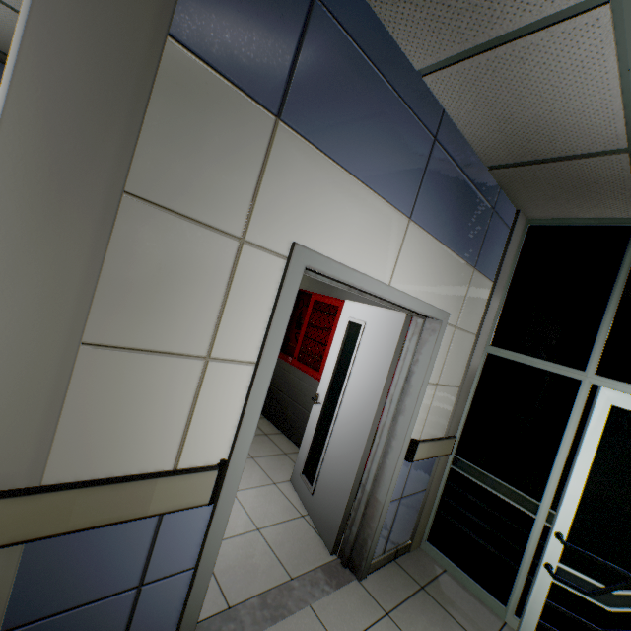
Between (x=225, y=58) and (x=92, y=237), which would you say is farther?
(x=225, y=58)

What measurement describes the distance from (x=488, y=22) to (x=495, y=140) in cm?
83

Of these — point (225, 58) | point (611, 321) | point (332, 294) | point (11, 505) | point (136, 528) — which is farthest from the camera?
point (332, 294)

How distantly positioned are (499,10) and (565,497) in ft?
8.88

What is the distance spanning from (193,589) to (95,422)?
99cm

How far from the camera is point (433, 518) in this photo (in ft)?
9.95

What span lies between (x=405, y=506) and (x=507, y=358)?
158 cm

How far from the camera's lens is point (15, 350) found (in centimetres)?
89

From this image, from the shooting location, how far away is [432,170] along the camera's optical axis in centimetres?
195

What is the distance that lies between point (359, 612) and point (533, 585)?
1.18 m

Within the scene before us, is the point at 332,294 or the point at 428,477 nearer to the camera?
the point at 428,477

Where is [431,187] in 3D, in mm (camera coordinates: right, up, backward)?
(728, 802, -1982)

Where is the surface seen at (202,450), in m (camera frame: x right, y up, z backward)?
(-0.49, -0.58, -1.37)

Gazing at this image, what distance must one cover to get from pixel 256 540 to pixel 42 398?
2242mm

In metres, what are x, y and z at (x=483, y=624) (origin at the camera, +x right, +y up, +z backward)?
(1.27, -2.34, -2.39)

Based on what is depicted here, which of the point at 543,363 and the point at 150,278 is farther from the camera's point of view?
the point at 543,363

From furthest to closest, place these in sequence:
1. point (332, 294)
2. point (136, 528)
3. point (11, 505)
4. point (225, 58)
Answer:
point (332, 294) > point (136, 528) > point (225, 58) > point (11, 505)

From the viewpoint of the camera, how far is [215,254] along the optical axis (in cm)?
122

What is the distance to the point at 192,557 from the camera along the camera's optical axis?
4.77 ft

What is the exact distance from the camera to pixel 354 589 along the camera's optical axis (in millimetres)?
2357

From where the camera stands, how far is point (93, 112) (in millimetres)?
884

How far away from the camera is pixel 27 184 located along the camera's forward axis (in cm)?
83

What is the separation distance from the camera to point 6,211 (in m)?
0.82
